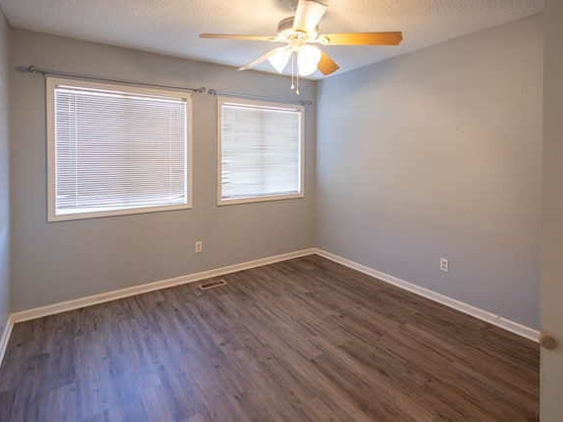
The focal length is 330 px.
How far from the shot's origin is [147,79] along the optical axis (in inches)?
128

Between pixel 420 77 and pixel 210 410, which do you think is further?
pixel 420 77

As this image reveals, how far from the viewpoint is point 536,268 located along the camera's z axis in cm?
257

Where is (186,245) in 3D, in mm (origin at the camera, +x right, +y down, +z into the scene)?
(-1064, 388, 3662)

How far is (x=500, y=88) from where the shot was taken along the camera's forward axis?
8.81 feet

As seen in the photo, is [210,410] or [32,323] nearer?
[210,410]

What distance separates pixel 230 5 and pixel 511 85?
2222 millimetres

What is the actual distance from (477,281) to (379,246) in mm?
1082

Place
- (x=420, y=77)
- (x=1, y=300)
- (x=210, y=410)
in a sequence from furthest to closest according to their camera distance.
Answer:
(x=420, y=77) → (x=1, y=300) → (x=210, y=410)

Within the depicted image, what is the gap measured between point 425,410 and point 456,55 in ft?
9.20

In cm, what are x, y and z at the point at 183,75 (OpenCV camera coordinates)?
(-104, -143, 347)

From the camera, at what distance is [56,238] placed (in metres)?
2.92

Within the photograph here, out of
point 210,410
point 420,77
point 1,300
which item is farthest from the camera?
point 420,77

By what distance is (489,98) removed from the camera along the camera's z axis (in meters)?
2.75

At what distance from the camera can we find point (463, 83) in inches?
115

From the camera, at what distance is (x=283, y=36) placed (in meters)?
2.19

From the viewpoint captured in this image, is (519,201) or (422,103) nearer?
(519,201)

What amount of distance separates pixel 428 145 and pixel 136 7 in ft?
9.02

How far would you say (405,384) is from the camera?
206 centimetres

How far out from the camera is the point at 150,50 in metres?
3.22

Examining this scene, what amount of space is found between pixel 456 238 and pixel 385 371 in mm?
1516

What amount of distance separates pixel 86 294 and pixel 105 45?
91.8 inches

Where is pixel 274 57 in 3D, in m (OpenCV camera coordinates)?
(-0.05, -1.08, 2.32)
